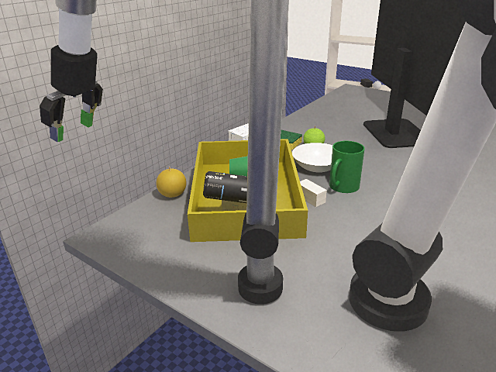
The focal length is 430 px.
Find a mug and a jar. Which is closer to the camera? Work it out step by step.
Mug: pixel (346, 167), depth ≈ 109.4 cm
Jar: pixel (225, 187), depth ≈ 95.3 cm
Depths: 95.3 < 109.4
Closer: jar
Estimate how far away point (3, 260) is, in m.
2.330
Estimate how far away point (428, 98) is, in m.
1.230
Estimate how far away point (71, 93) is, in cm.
61.6
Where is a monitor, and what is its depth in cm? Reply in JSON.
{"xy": [416, 60], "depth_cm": 128.5}
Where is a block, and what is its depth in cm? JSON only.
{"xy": [313, 193], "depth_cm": 106.5}
